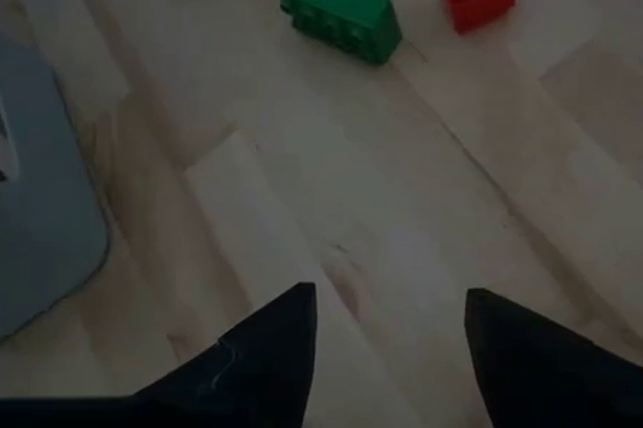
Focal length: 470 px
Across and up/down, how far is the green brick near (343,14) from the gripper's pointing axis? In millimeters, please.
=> left by 15, up by 71
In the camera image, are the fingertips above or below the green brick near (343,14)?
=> below
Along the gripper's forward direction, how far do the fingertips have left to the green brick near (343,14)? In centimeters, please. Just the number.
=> 15.3
